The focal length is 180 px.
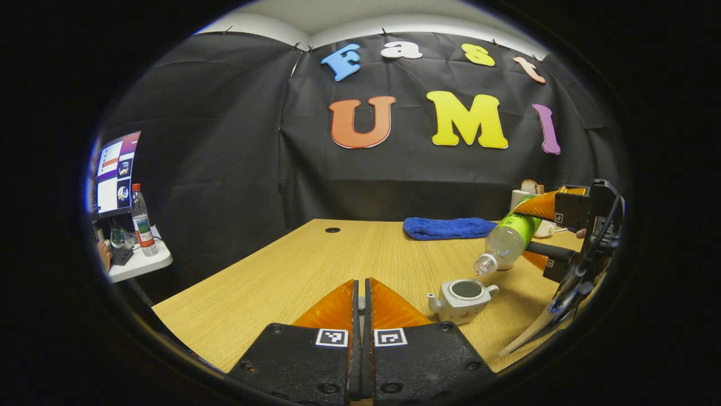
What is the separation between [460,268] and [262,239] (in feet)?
2.54

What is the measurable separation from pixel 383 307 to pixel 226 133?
2.701 ft

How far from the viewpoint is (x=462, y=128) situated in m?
0.56

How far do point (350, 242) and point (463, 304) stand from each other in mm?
392

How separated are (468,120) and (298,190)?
0.83 meters

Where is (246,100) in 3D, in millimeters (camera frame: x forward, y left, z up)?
(554, 518, 552)

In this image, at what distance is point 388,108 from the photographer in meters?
0.66

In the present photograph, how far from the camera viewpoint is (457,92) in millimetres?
532

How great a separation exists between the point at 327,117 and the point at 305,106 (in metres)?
0.14

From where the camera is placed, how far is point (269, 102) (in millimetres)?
656

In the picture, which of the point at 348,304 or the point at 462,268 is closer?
the point at 348,304

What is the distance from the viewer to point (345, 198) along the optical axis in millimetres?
756

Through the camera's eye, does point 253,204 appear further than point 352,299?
Yes

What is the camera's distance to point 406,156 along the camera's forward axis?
25.82 inches

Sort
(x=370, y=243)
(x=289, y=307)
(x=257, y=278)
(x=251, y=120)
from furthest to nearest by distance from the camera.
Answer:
(x=251, y=120) → (x=370, y=243) → (x=257, y=278) → (x=289, y=307)

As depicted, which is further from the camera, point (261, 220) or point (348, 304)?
point (261, 220)

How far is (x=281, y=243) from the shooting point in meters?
0.48

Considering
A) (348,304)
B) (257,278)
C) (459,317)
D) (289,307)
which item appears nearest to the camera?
(348,304)

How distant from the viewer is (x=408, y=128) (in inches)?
25.29

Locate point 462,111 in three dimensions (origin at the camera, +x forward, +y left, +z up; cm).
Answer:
(54.7, -41.5, 44.1)

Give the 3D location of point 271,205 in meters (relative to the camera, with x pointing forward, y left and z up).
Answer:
(0.758, 0.411, 0.012)

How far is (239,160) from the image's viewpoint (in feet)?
1.99

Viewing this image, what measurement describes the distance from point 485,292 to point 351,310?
16.3 centimetres
